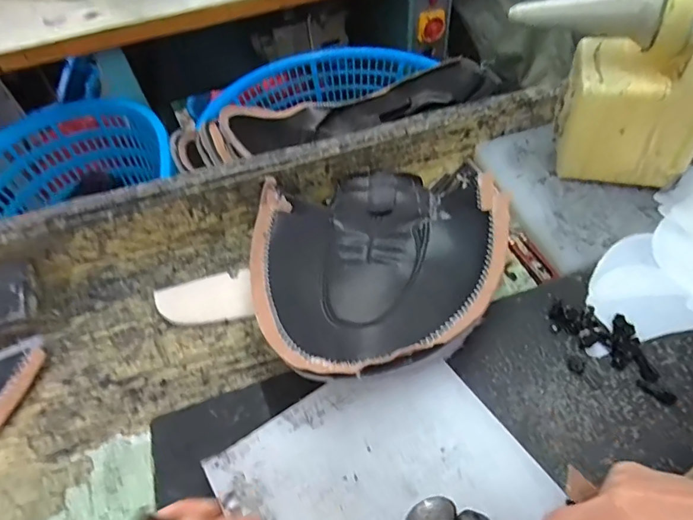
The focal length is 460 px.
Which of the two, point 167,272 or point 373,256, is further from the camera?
point 167,272

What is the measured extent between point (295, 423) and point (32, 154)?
1.083 metres

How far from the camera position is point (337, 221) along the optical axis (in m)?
0.449

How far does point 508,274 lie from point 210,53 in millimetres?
1428

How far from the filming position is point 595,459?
0.352m

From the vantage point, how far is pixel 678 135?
449 millimetres

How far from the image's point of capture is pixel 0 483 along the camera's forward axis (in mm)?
397

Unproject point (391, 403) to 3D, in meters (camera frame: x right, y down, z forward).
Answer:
(0.035, 0.111, 0.359)

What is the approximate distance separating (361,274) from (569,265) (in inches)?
8.56

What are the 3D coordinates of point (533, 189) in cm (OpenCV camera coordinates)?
(20.9, -7.8, 51.7)

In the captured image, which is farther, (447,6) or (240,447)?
(447,6)

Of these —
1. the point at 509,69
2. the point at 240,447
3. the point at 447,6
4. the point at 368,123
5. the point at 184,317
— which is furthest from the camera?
the point at 509,69

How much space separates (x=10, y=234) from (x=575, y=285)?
1.863 ft

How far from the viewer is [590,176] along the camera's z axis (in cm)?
50.7

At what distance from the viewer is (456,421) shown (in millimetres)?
348

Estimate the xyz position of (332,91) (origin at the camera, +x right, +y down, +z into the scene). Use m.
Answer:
(-0.031, -0.369, 1.015)

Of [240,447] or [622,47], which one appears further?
[622,47]

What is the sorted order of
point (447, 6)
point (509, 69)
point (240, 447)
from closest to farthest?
point (240, 447) → point (447, 6) → point (509, 69)

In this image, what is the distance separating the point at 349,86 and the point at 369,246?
68.9 centimetres

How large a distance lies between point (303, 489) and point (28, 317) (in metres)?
0.339

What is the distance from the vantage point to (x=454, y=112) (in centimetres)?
55.0

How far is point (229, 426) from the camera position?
1.264 feet

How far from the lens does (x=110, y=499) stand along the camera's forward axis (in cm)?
38.5
